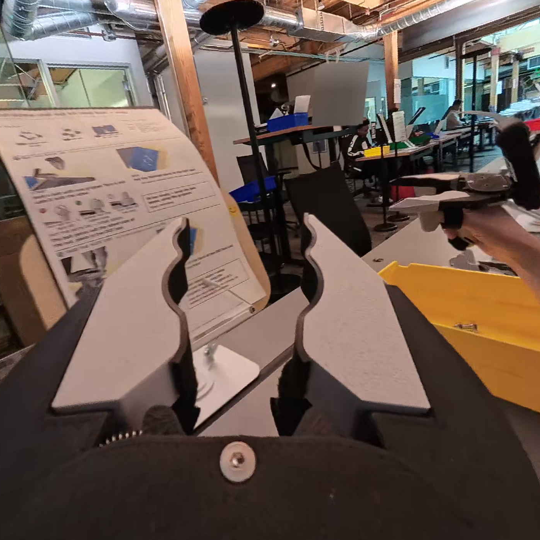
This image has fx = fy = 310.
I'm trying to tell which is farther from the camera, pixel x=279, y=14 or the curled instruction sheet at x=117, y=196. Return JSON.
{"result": "pixel x=279, y=14"}
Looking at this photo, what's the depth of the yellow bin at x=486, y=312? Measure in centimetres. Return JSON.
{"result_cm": 62.2}
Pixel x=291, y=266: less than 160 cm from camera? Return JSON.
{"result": false}
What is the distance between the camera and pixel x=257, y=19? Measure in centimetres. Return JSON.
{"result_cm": 184.2}
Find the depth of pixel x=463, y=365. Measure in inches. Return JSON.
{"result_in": 2.9}
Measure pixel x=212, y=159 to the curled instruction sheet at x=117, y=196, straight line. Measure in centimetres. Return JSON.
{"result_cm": 291.4}
